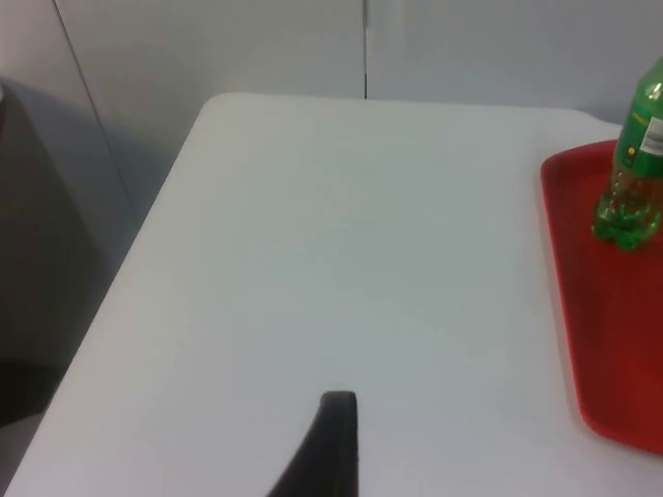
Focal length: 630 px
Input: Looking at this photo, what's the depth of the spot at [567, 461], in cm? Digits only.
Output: 49
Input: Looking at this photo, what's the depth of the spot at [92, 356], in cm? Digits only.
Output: 57
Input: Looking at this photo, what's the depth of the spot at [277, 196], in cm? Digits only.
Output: 71
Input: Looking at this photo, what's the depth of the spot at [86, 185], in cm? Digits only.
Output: 103
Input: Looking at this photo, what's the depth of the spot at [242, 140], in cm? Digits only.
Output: 79
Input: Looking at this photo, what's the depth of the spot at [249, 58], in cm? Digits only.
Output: 82
